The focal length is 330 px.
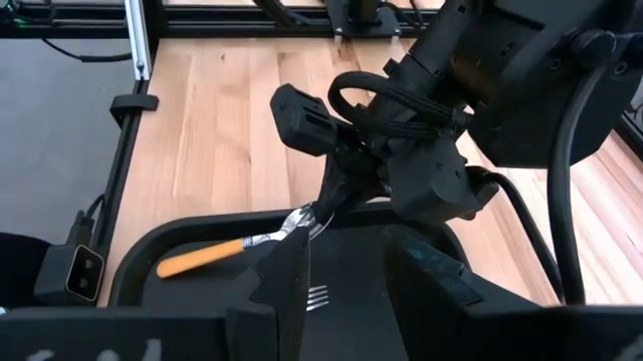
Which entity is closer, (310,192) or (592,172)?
(310,192)

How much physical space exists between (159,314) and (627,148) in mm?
688

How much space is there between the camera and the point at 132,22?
488mm

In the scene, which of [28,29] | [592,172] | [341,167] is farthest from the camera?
[28,29]

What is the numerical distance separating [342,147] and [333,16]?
464 millimetres

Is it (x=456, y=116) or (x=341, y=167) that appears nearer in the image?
(x=456, y=116)

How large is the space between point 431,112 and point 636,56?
9.3cm

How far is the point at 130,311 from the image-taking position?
0.034 metres

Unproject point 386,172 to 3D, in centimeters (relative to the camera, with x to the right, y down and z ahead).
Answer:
(4.9, -0.7, 24.1)

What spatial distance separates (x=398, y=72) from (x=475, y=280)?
0.180 m

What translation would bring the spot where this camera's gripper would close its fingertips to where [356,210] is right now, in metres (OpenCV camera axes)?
(0.031, 0.014, 0.266)

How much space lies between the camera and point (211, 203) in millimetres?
384

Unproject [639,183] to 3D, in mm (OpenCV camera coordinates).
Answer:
(461, 1, 465)

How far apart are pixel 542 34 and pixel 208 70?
19.35 inches

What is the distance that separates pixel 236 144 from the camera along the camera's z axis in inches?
17.31

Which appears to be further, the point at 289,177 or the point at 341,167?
the point at 289,177

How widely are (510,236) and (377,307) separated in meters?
0.196

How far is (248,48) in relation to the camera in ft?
1.868

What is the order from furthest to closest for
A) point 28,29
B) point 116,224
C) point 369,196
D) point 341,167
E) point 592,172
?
point 28,29 > point 592,172 > point 116,224 > point 369,196 > point 341,167

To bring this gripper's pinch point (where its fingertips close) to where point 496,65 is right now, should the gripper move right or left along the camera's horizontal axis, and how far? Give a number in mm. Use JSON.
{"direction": "right", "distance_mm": 74}

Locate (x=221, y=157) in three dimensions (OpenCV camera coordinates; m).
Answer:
(-0.129, -0.032, 0.424)

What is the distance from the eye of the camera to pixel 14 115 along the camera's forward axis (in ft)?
4.322

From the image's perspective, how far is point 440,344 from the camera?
0.225 feet

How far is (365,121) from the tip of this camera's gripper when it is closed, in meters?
0.123

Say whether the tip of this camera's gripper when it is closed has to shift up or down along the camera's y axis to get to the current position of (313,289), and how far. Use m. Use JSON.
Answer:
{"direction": "down", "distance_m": 0.093}

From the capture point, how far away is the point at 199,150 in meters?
0.429

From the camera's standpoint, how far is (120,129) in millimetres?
470
